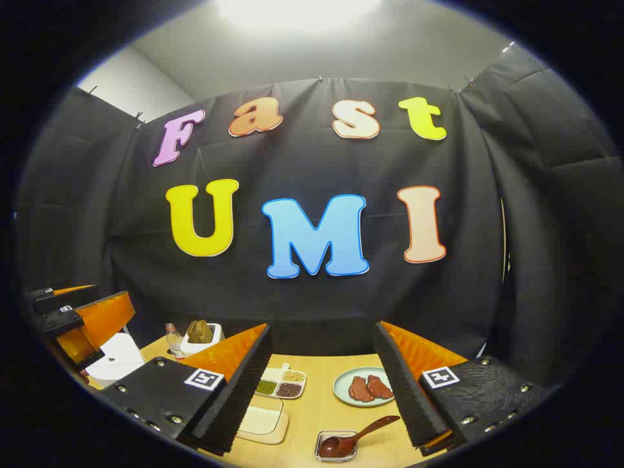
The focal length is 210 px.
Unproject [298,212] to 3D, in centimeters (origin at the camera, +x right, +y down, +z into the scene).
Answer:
(-4.4, -7.8, 67.9)

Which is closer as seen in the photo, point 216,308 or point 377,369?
point 377,369

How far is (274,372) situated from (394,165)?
897 mm

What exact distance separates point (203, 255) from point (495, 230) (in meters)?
1.111

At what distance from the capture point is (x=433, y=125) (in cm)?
66.7

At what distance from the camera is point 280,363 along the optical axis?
585 mm

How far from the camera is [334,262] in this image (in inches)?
25.91

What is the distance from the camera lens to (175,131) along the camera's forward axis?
725 mm

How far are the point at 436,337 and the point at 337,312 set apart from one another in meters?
0.415

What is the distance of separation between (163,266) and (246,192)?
1.624 feet

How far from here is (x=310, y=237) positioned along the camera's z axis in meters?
0.670

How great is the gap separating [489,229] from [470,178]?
0.239 m

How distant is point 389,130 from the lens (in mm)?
688

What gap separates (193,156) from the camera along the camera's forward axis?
713 mm

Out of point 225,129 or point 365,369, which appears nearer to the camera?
point 365,369

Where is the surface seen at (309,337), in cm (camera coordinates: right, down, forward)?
(-1.4, 40.1, 63.8)

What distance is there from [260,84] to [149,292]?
3.992 feet

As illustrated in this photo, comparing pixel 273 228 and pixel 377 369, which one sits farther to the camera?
pixel 273 228

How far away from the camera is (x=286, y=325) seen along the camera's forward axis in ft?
2.120

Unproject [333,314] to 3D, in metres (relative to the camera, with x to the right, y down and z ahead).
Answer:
(0.068, 0.301, 0.640)

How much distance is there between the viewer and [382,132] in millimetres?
691
